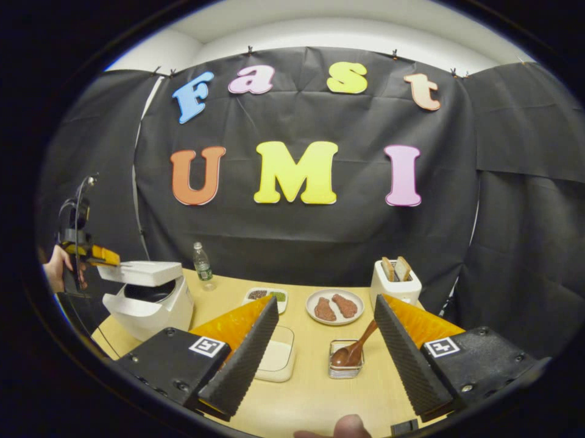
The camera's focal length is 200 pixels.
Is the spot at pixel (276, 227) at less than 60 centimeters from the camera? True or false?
False
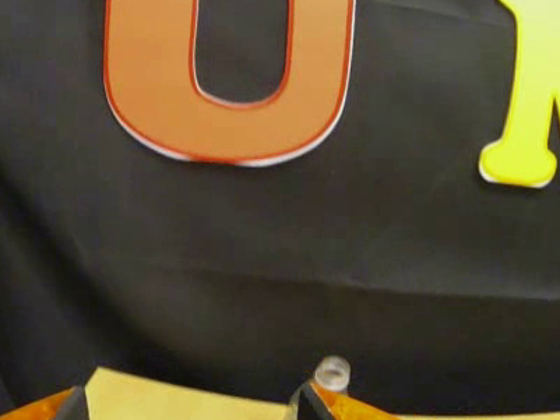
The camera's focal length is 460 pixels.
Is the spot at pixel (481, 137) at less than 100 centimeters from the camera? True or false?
True
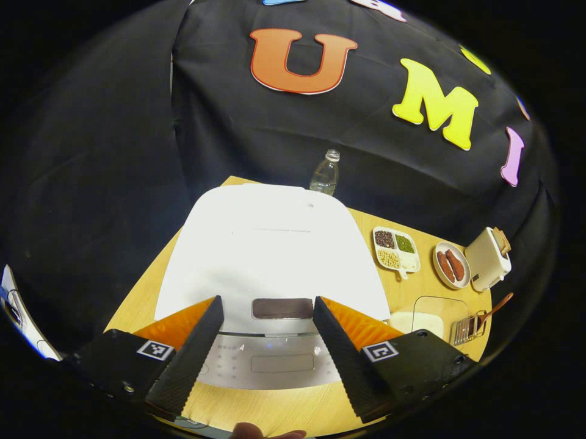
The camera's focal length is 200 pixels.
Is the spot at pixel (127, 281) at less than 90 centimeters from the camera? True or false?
True
